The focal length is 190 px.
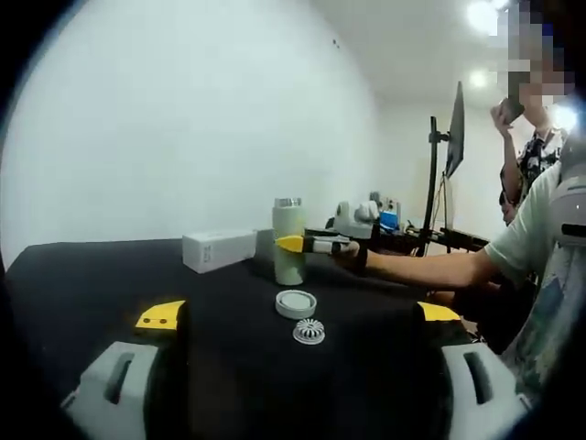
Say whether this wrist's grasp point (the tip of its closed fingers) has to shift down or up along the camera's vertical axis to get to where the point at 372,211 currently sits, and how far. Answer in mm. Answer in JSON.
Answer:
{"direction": "up", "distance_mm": 66}

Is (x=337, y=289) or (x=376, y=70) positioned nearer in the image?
(x=337, y=289)

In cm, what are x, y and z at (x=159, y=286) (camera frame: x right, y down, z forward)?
(-23.5, 11.4, 25.9)

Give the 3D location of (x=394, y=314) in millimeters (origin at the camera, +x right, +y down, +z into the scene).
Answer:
(166, 162, 274)

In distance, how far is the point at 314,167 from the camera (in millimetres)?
1134

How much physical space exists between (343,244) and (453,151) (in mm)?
739

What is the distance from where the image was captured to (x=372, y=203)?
0.349 metres

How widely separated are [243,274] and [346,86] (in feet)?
5.350

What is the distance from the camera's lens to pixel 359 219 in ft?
1.149

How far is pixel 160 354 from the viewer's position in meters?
0.044

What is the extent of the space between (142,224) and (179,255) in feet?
0.635

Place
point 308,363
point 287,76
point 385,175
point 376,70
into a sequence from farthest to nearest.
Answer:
point 385,175
point 376,70
point 287,76
point 308,363

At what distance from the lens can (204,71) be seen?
48.6 cm

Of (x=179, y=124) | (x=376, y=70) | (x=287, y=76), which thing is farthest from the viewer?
(x=376, y=70)

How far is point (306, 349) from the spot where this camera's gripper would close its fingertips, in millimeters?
123

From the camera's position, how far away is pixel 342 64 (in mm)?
1236

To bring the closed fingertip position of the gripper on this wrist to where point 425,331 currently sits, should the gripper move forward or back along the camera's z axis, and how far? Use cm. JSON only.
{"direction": "back", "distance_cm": 5.1}

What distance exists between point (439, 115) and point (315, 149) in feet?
6.581

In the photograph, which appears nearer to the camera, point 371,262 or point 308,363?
point 308,363

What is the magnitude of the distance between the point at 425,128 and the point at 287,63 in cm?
199.9

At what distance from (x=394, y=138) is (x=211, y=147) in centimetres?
228.4

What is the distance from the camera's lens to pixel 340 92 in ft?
4.095

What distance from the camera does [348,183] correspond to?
1.572m

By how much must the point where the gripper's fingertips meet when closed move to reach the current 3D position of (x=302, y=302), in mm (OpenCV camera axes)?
(11, 77, 155)

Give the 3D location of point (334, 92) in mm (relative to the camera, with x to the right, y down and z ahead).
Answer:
(275, -934, 1187)

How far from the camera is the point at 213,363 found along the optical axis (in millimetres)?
145

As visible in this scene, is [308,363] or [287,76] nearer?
[308,363]
